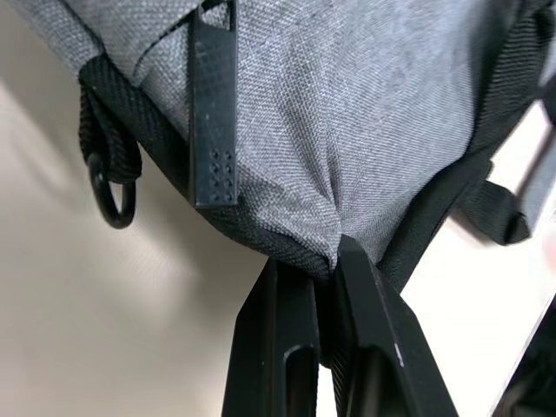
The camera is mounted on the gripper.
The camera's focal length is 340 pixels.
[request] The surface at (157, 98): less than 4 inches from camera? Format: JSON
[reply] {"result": true}
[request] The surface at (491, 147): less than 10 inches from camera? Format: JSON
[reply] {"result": true}
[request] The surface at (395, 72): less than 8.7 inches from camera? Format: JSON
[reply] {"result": true}
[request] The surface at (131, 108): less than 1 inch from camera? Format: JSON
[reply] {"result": false}
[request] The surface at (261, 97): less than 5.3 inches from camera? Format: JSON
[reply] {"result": true}
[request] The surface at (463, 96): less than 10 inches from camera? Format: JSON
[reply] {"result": true}
